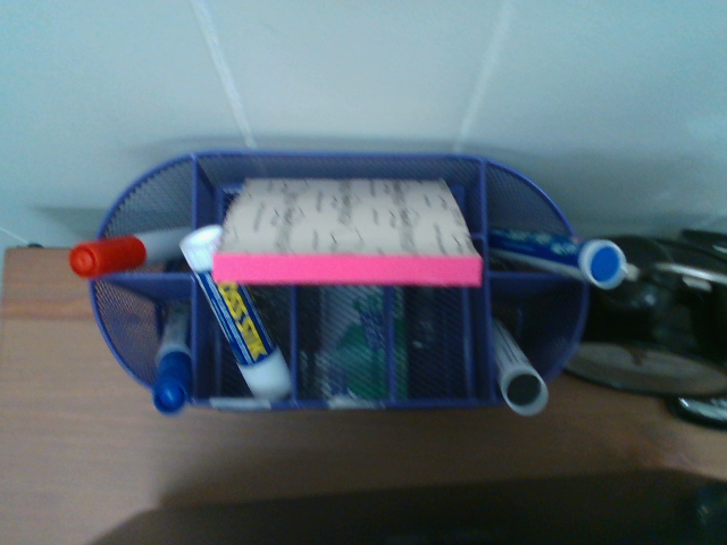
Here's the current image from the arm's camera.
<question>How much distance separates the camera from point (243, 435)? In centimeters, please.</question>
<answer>roughly 40.4 centimeters</answer>
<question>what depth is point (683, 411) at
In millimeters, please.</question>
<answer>roughly 418 millimeters</answer>
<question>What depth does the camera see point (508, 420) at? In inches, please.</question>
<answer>roughly 16.3 inches</answer>
